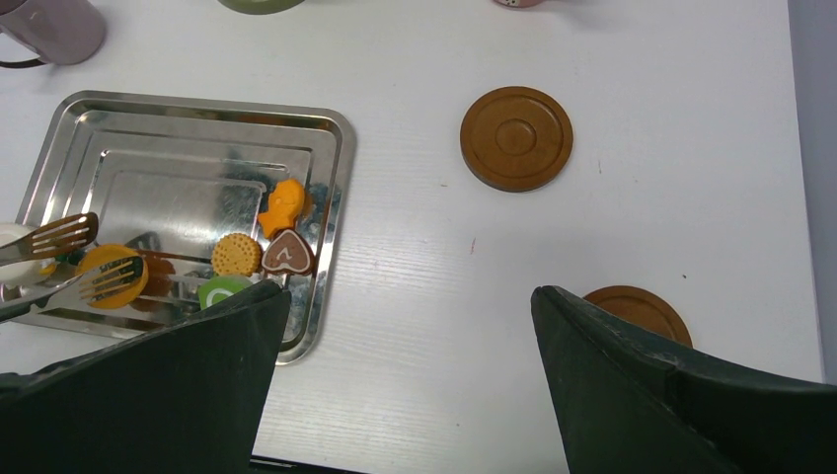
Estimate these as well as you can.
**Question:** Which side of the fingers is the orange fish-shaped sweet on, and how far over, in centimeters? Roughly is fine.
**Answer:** 12 cm left, approximately.

